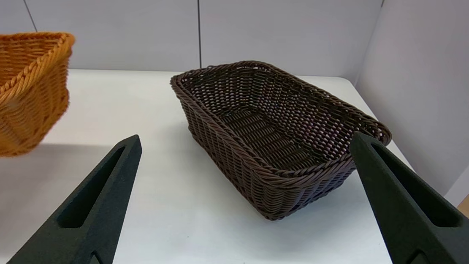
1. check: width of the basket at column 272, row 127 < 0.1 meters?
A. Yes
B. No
B
